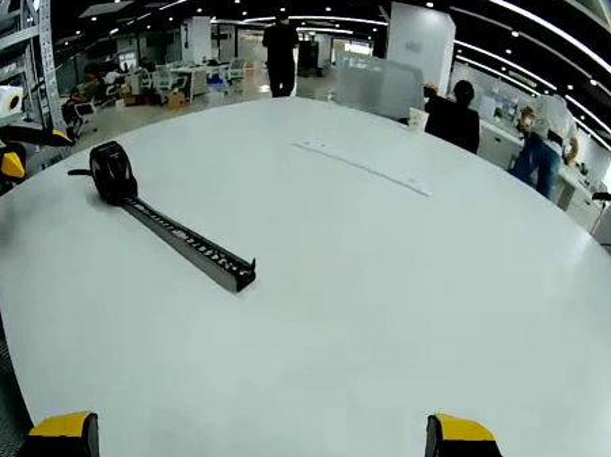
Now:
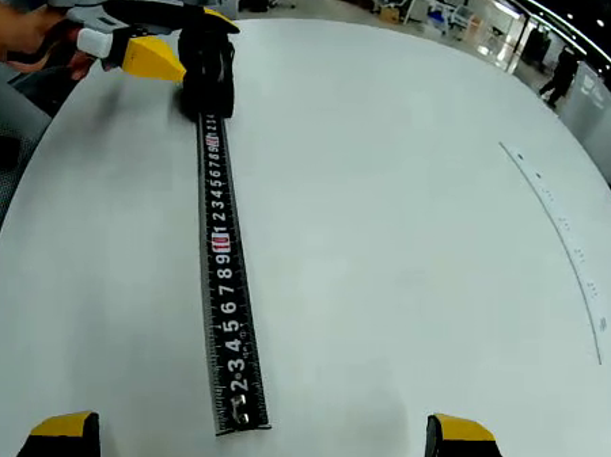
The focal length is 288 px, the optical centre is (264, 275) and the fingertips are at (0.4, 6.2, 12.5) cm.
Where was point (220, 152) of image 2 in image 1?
[161, 219]
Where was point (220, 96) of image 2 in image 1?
[130, 189]
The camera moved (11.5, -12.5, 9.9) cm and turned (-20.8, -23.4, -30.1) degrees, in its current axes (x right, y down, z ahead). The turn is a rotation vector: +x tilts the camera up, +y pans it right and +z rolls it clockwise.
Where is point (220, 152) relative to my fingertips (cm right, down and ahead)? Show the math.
Match in image 1: (161, 219)
Lens distortion: small
With the camera's turn undone = (161, 219) rotated by (20.8, 23.4, 30.1) degrees = (349, 84)
Disparity in x = 349 − 220 = 129 px
Pixels from centre = 349 − 264 = 85 px
Depth = (focal length × move right − pixels from centre × move ahead) ÷ disparity = (288 × 11.5 − 85 × 9.9) ÷ 129 = (3312 − 841.5) ÷ 129 = 2470.5 ÷ 129 = 19.2 cm
Right of the camera ≈ -3.1 cm
Down from the camera ≈ -8.8 cm
From the fingertips = (right, down, depth) − fingertips = (-3.1, -8.8, 19.2) − (0.4, 6.2, 12.5) = (-3.5, -15.0, 6.7) cm
If I closed now, would that point be between the fingertips? no
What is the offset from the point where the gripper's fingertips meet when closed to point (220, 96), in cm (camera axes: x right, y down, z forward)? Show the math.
Match in image 1: (130, 189)
Lens distortion: significant, but it mostly cancels in the depth
With the camera's turn undone = (130, 189) rotated by (20.8, 23.4, 30.1) degrees = (336, 33)
Disparity in x = 336 − 220 = 116 px
Pixels from centre = 336 − 264 = 72 px
Depth = (focal length × move right − pixels from centre × move ahead) ÷ disparity = (288 × 11.5 − 72 × 9.9) ÷ 116 = (3312 − 712.8) ÷ 116 = 2599.2 ÷ 116 = 22.4 cm
Right of the camera ≈ -4.0 cm
Down from the camera ≈ -16.3 cm
From the fingertips = (right, down, depth) − fingertips = (-4.0, -16.3, 22.4) − (0.4, 6.2, 12.5) = (-4.4, -22.5, 9.9) cm
If I closed now, would that point be between the fingertips? no
